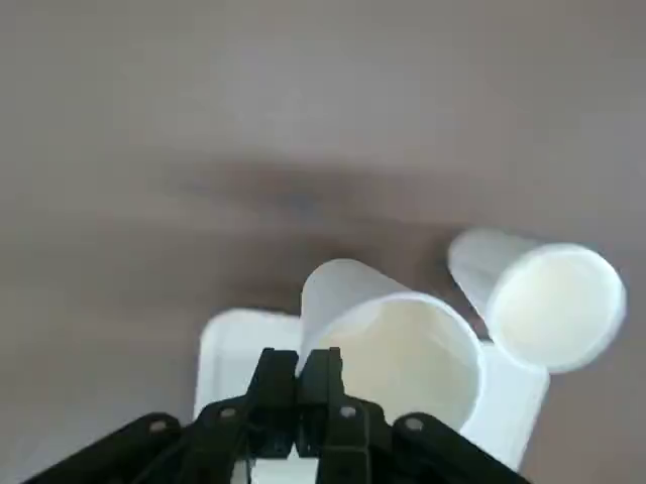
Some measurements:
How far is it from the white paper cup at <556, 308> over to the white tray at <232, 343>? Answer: 24.8 cm
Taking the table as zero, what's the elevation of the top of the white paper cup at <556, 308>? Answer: 10.8 cm
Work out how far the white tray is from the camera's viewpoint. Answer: 32.9 cm
